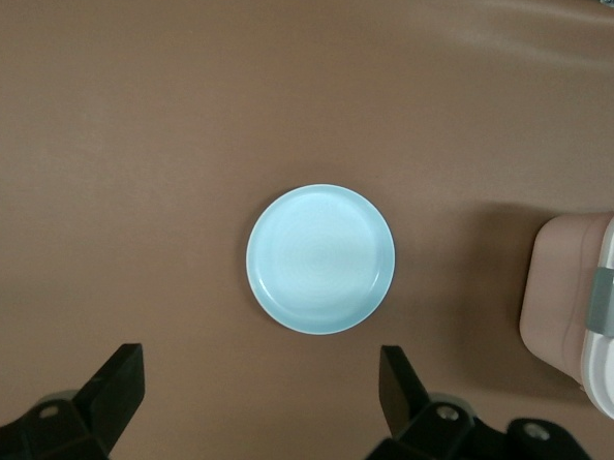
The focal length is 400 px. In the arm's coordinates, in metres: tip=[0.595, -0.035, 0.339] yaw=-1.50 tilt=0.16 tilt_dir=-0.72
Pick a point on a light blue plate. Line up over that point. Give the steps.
Light blue plate: pixel (320, 253)
Where the gripper would land: (249, 274)
Gap right in the image ≈ 0.092 m
Gap up in the image ≈ 0.022 m
Image right, in the arm's axes = (cos(yaw), sin(yaw)) = (cos(-1.50), sin(-1.50)) = (0.071, -0.997)
Image up, in the arm's axes = (-sin(yaw), cos(yaw)) = (0.997, 0.071)
Move = gap right · image right + gap up · image up = 0.092 · (0.071, -0.997) + 0.022 · (0.997, 0.071) = (0.028, -0.090) m
Goal = tip + move = (0.595, -0.035) + (0.028, -0.090) = (0.623, -0.125) m
Length of the move = √(0.028² + (-0.090)²) = 0.094 m
Already lined up (within 0.02 m)? 0.094 ≥ 0.02, so no
